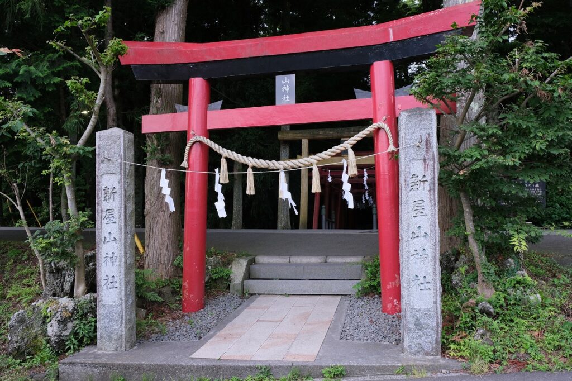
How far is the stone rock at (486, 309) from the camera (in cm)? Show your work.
Opposite edges: (478, 308), (494, 309)
Physical size ~ 18.5 cm
Size in the image = sqrt((494 - 478)**2 + (309 - 308)**2) = 16 px
Focal length ~ 400 px
Distance from the camera = focal length * physical size / size in the image = 400 * 18.5 / 16 = 462.5 cm
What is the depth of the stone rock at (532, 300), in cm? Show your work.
Opposite edges: (523, 299), (542, 299)
Physical size ~ 21.7 cm
Size in the image = 542 - 523 = 19 px
Distance from the camera = focal length * physical size / size in the image = 400 * 21.7 / 19 = 456.8 cm
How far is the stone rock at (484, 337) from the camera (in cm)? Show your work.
Opposite edges: (473, 335), (493, 343)
Physical size ~ 23.2 cm
Size in the image = sqrt((493 - 473)**2 + (343 - 335)**2) = 22 px
Distance from the camera = focal length * physical size / size in the image = 400 * 23.2 / 22 = 421.8 cm
